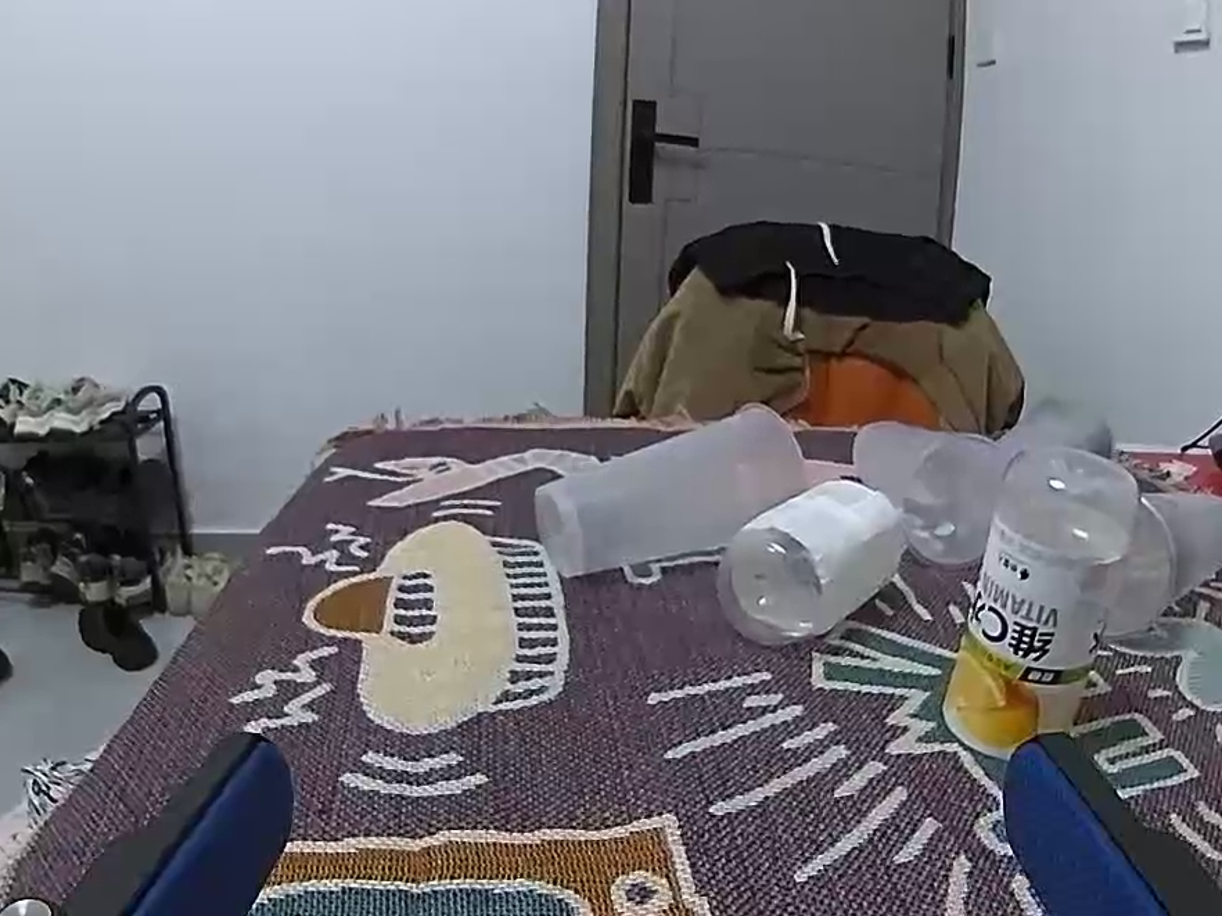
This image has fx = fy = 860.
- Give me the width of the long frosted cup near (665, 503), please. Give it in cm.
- That'd be about 6.9 centimetres.
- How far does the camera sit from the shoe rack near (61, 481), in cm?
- It's about 169.7 centimetres away.
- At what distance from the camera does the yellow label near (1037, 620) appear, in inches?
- That's 12.5 inches.
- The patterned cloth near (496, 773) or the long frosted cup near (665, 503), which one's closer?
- That would be the patterned cloth.
